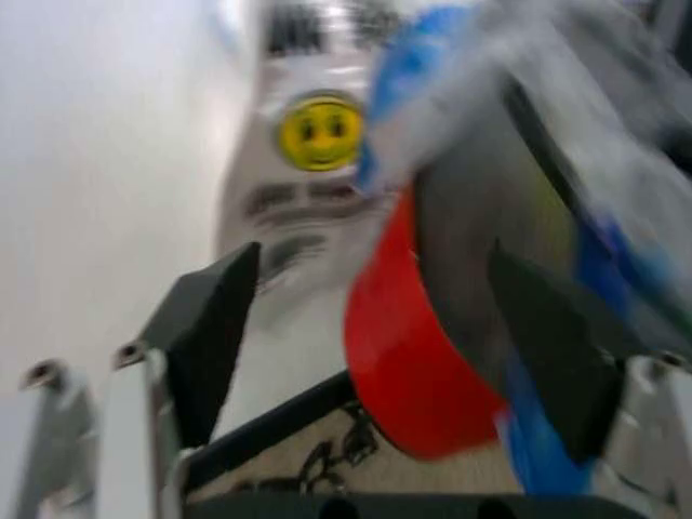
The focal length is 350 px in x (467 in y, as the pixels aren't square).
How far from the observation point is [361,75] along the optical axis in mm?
399

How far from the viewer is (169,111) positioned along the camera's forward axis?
0.35m

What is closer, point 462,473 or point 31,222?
point 31,222

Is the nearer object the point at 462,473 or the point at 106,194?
the point at 106,194

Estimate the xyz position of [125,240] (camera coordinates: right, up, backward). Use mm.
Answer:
(-224, 16, -355)

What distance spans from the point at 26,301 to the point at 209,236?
16.8cm

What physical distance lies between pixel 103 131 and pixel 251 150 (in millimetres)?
139

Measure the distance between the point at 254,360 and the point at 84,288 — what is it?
0.21 metres

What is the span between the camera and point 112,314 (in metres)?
0.37

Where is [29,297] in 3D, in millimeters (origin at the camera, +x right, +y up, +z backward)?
(-293, -25, -323)

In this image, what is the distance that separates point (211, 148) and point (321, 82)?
135 mm

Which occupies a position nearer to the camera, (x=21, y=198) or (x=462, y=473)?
(x=21, y=198)

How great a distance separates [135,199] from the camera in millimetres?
350

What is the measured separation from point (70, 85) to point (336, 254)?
0.30m

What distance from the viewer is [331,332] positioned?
0.54m

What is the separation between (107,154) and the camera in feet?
1.07

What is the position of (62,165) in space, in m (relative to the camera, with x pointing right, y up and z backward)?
(-0.254, 0.064, -0.311)

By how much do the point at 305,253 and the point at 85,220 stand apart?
23.6cm

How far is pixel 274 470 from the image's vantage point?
50.3 centimetres

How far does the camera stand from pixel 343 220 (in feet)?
1.50

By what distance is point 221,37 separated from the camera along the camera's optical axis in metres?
0.35
